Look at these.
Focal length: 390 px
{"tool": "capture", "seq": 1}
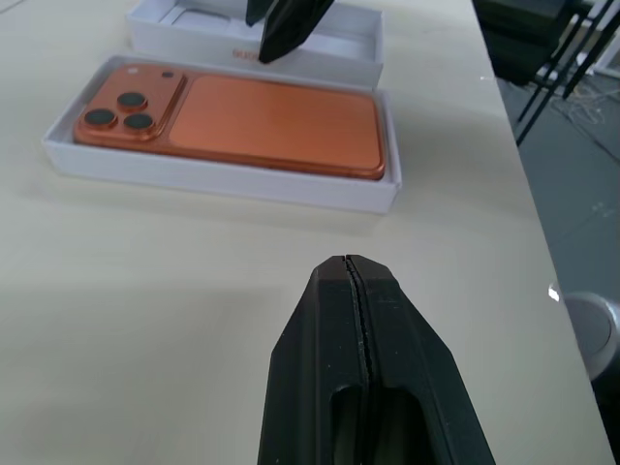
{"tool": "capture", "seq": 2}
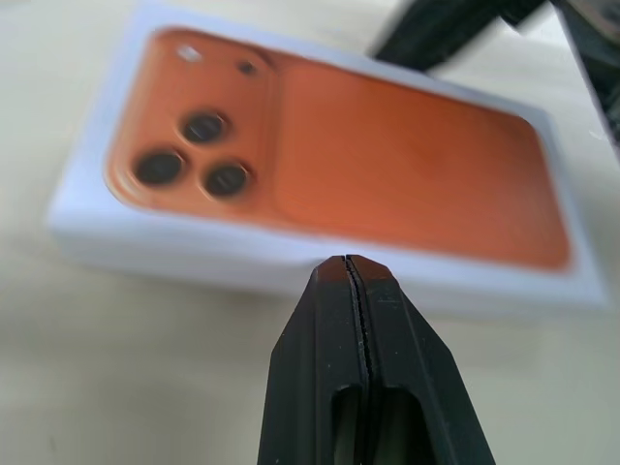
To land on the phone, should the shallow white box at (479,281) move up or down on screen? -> up
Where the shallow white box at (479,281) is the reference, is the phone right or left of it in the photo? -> left
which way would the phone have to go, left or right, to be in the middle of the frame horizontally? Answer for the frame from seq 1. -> right
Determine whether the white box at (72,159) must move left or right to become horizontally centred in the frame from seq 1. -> right
